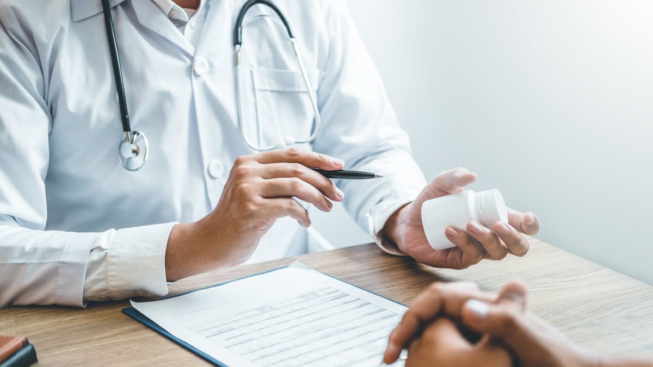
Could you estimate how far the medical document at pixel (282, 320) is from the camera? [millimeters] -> Its depth is about 722 millimeters.
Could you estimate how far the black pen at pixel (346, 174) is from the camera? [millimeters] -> Its depth is about 801 millimeters.
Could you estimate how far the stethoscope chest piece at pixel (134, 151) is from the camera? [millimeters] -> Its depth is about 916 millimeters.
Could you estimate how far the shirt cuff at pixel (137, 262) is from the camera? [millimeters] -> Its depth is about 789 millimeters.
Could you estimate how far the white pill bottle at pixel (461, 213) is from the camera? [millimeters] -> Its depth is about 777 millimeters.
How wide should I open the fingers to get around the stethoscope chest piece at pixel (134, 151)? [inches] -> 1.8 inches
